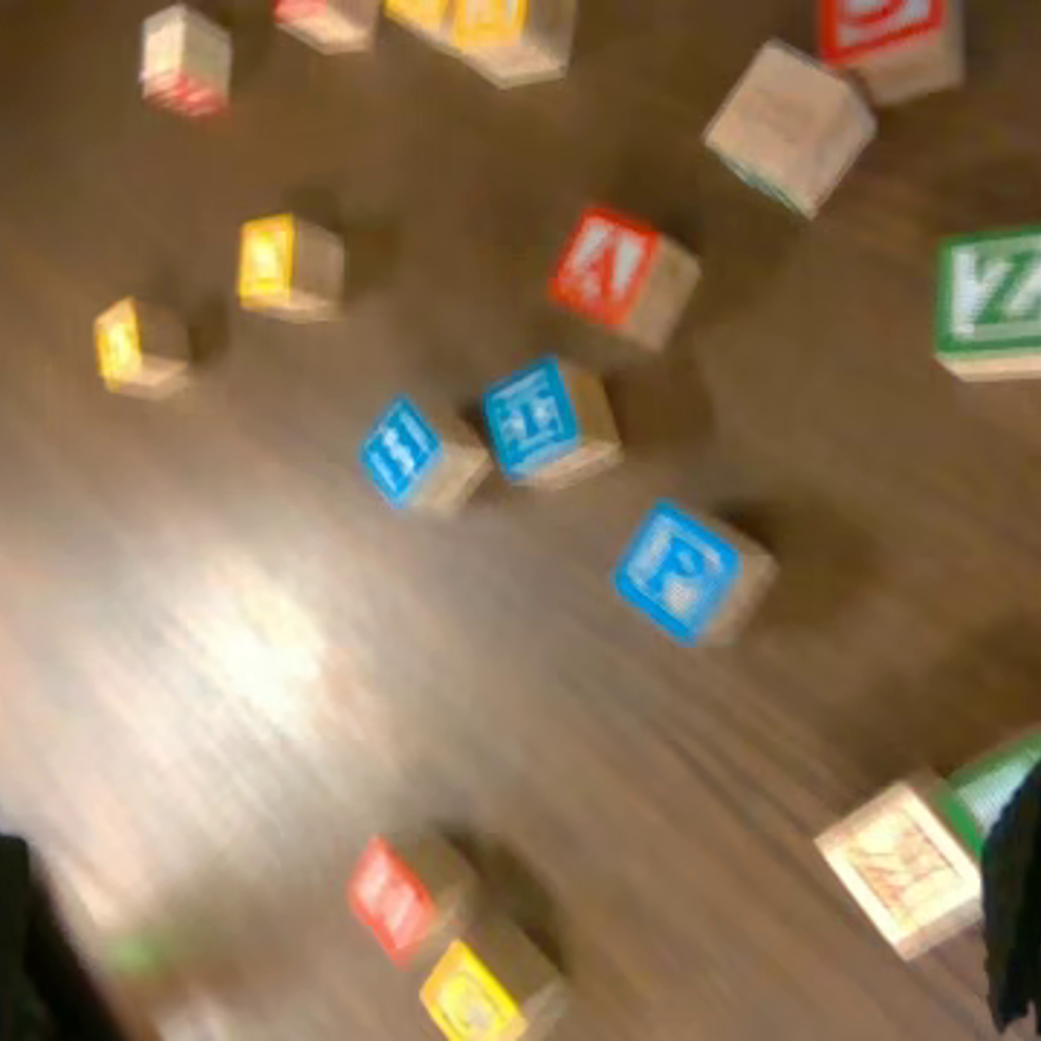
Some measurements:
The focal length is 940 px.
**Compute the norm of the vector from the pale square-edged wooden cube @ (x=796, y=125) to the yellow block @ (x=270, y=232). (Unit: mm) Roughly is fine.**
That's roughly 213mm.

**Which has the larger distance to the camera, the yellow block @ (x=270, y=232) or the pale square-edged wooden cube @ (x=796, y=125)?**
The yellow block, by depth.

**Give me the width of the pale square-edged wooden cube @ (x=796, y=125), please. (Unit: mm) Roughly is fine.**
Something like 39mm.

